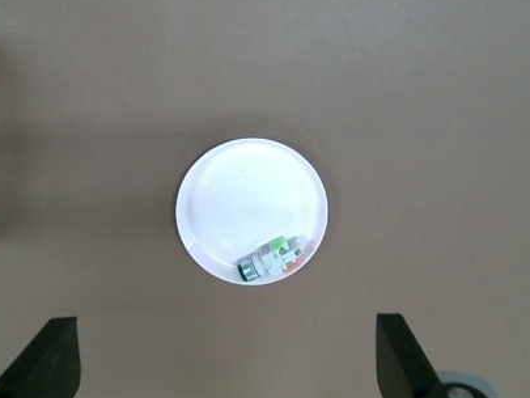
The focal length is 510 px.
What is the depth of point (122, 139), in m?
0.616
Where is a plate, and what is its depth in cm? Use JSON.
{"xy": [250, 191], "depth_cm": 62.8}
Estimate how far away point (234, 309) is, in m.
0.652
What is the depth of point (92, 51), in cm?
59.9
